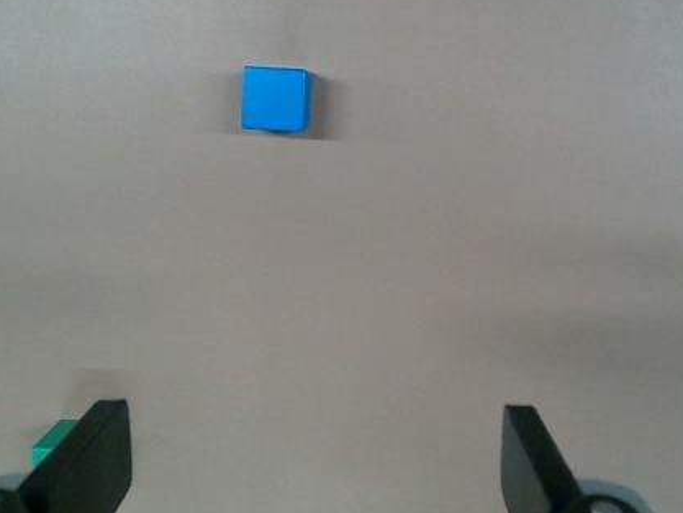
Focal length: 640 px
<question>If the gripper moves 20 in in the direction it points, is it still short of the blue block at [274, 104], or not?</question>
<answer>no</answer>
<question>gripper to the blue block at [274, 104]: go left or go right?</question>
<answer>Easy: left.</answer>
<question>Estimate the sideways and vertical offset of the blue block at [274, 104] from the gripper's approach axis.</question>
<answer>Move 2.2 in left and 3.4 in up.</answer>
